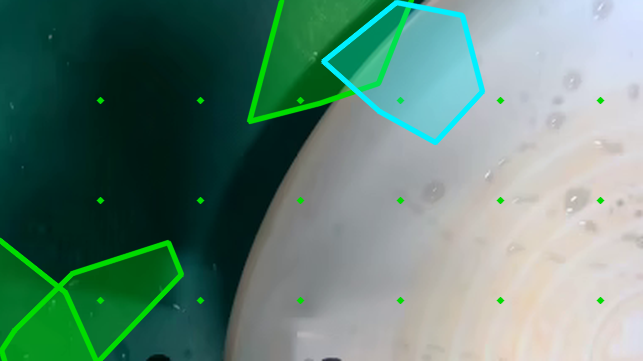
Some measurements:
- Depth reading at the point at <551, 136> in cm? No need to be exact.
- 10 cm
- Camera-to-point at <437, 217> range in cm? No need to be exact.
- 10 cm
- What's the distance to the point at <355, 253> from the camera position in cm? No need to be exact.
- 10 cm
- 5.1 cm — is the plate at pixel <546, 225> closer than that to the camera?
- nope
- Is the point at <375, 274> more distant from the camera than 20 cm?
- nope
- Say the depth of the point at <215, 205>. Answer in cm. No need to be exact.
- 11 cm
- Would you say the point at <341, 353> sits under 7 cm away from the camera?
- nope
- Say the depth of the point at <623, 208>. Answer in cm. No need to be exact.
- 11 cm
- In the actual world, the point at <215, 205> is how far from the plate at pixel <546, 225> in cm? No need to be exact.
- 6 cm
